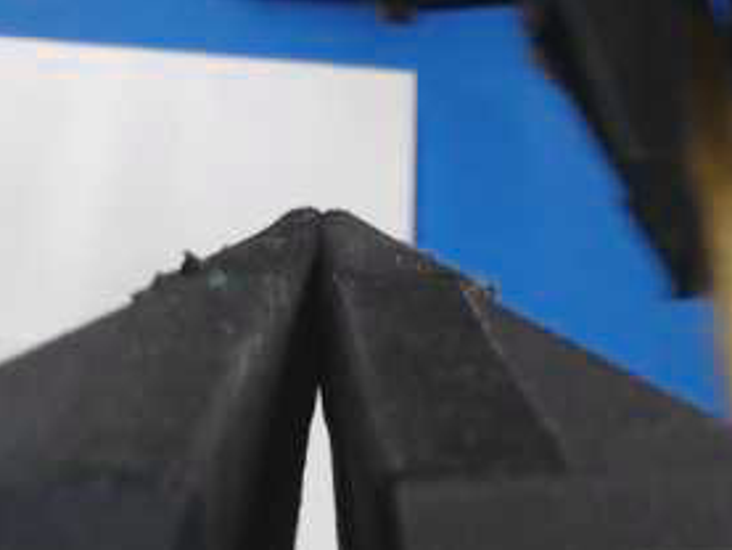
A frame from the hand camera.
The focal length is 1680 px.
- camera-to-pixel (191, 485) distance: 3.5 inches
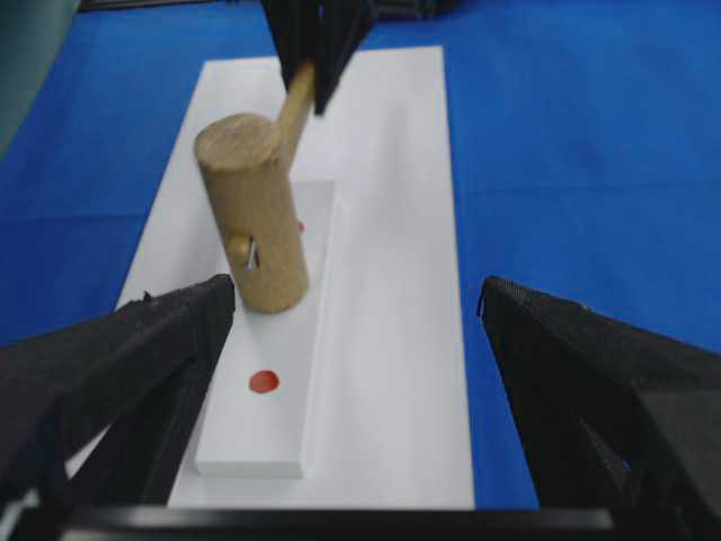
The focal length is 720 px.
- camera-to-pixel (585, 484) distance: 4.9 inches
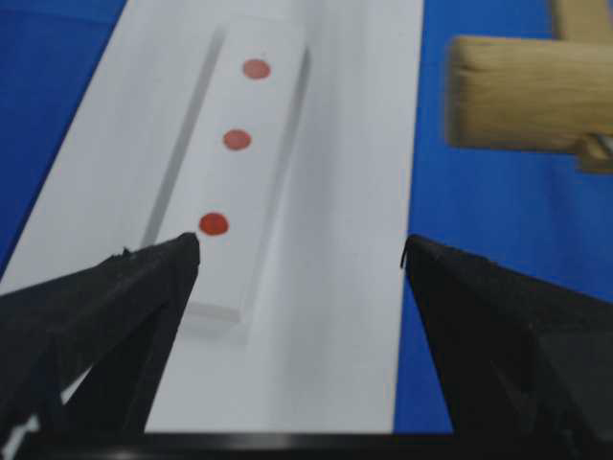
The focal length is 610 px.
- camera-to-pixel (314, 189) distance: 14.9 inches
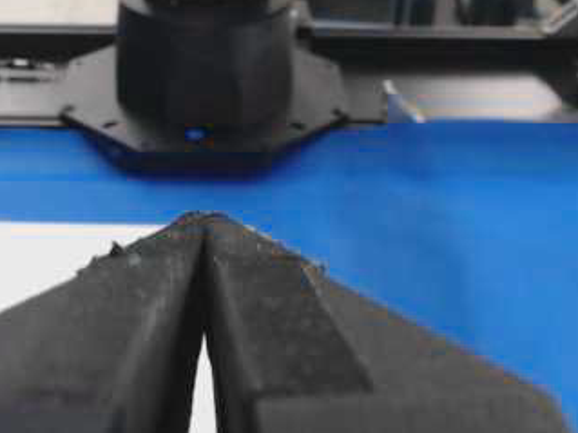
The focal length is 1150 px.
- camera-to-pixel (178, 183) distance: 29.0 inches
